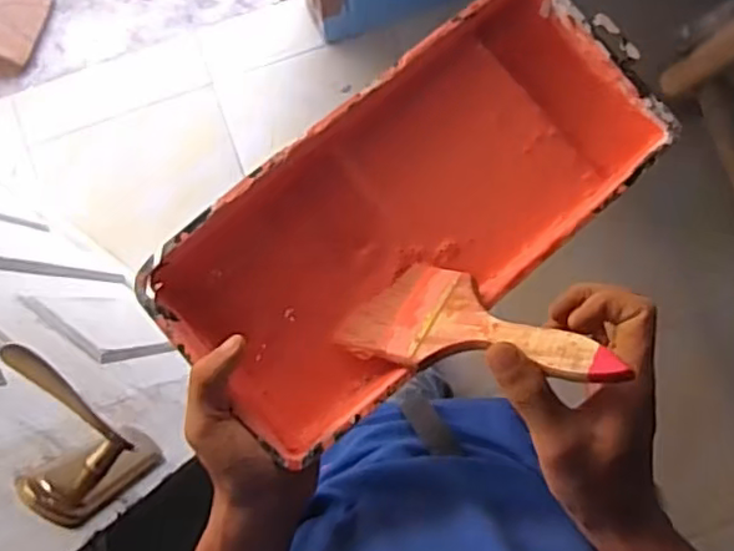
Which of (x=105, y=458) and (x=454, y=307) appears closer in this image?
(x=454, y=307)

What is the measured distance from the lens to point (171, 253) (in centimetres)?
45.3

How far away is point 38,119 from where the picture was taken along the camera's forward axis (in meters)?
1.531

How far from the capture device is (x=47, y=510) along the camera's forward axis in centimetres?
49.5

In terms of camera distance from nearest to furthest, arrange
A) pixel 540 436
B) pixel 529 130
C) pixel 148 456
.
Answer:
pixel 540 436, pixel 529 130, pixel 148 456

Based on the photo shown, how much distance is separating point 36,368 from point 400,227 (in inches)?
11.88

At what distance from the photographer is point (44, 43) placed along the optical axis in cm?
153.4

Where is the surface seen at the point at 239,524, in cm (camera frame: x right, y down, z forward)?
(-7.4, 14.4, 44.5)

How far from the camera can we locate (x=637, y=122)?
18.78 inches

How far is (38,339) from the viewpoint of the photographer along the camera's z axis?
791 millimetres

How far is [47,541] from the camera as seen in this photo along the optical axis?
47.3 centimetres

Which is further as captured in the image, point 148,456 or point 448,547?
point 148,456

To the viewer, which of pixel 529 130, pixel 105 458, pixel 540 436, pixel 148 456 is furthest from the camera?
pixel 148 456

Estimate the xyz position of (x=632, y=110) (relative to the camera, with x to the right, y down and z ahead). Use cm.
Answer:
(17.6, -11.0, 47.6)

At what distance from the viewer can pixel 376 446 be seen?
0.623 meters

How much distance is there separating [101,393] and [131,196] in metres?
0.781

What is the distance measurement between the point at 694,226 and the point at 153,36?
1163 mm

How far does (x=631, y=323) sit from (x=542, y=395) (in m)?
0.068

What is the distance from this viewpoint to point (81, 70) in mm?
1540

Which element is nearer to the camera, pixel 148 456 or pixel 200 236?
pixel 200 236

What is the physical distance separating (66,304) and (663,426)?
1.109m

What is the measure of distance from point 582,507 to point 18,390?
18.88 inches

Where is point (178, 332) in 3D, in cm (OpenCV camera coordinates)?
(-11.2, 3.3, 45.1)
